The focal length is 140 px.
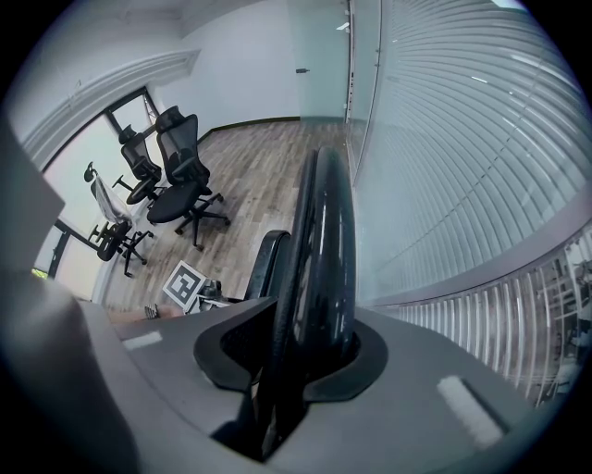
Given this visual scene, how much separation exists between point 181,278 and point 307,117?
2914mm

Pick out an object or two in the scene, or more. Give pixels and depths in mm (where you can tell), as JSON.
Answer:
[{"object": "office chairs", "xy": [180, 170], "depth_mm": 638}, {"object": "backrest", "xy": [178, 141]}]

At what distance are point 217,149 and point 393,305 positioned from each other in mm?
2910

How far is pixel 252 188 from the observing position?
4.670 feet

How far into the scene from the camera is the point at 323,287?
0.199 feet

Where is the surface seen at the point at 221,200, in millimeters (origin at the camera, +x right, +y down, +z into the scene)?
(-819, -338, 1366)

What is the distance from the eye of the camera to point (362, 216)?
0.971m

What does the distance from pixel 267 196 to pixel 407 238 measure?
1.213 meters

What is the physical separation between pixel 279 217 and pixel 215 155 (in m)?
1.745

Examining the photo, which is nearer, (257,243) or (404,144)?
(404,144)

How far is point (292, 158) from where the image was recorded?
1627 millimetres

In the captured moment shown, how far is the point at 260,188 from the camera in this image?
1410mm

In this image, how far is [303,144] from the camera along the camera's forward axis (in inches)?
70.23

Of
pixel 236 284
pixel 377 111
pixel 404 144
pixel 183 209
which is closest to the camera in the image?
pixel 404 144

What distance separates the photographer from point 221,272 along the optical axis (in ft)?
3.258

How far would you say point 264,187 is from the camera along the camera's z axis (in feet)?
4.638

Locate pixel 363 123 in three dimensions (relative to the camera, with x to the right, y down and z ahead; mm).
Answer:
(522, -874, 901)

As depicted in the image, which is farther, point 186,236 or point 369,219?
point 186,236
